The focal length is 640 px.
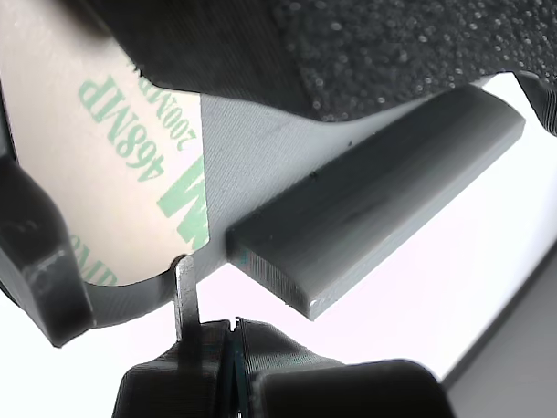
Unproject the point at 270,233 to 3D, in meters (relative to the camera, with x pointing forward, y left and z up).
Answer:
(0.114, 0.001, -0.004)

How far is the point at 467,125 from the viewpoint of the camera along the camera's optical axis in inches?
5.72

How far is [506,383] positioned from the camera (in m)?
0.70

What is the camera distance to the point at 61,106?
0.07 meters

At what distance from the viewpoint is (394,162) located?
0.13 m

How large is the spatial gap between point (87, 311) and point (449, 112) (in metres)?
0.11

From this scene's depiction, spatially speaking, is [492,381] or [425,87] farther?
[492,381]

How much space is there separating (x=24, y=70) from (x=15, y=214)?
0.059 ft

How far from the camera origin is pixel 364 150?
0.442 ft

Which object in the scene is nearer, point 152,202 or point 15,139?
point 15,139

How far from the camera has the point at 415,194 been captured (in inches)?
4.96

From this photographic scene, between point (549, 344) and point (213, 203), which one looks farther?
point (549, 344)

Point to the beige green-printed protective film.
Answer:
(127, 169)

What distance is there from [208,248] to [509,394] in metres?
0.68

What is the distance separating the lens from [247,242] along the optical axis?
113 mm

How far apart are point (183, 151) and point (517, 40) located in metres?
0.05

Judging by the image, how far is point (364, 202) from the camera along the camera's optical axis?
12.3 cm

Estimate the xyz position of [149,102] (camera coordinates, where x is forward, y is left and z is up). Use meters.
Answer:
(0.084, 0.018, 0.015)
